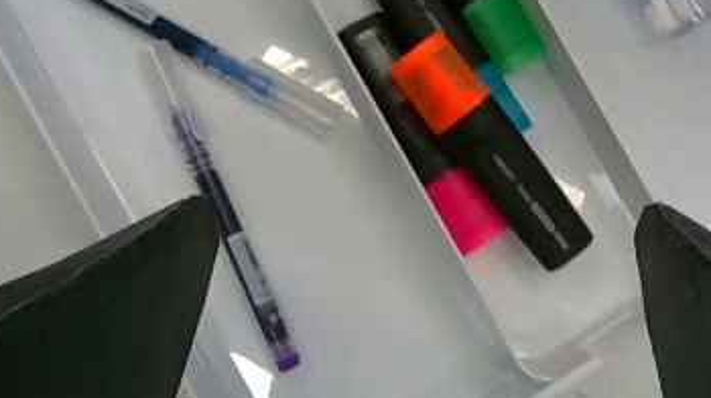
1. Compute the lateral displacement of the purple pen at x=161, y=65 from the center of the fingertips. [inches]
left: 4.6 in
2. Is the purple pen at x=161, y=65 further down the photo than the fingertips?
no
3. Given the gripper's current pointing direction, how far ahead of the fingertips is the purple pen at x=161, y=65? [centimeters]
about 14.4 cm
